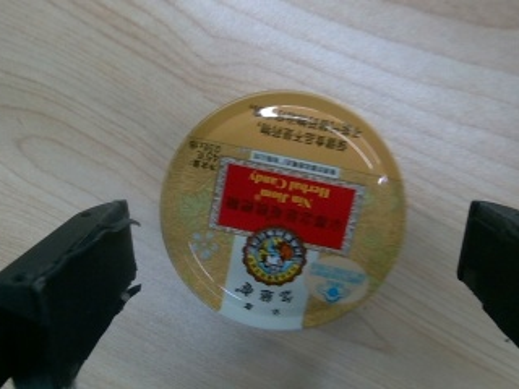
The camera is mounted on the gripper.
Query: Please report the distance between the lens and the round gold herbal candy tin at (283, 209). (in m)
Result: 0.099 metres.
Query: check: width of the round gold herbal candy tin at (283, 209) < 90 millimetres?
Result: Yes.
